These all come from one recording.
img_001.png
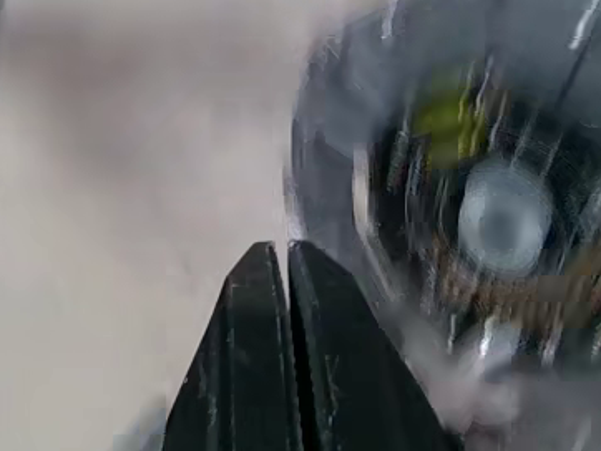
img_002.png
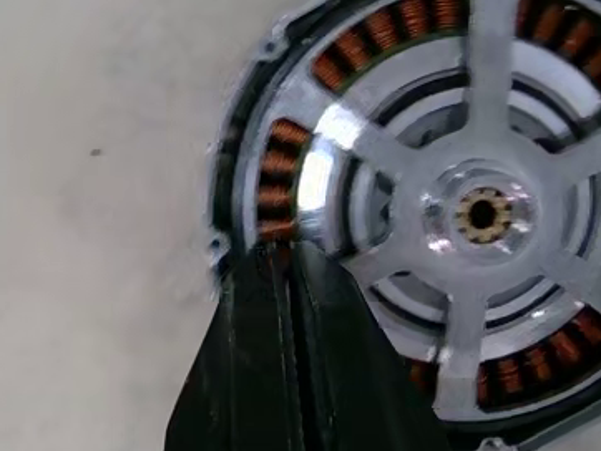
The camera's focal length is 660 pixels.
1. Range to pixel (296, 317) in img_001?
Approximately 3.2 inches.
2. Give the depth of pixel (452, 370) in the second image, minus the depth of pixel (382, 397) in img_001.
1.4 inches.
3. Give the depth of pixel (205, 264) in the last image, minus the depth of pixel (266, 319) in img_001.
2.1 inches.
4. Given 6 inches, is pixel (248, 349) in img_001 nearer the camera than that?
Yes.
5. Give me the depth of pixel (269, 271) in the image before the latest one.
Approximately 3.5 inches.
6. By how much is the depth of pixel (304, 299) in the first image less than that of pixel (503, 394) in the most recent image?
1.0 inches.
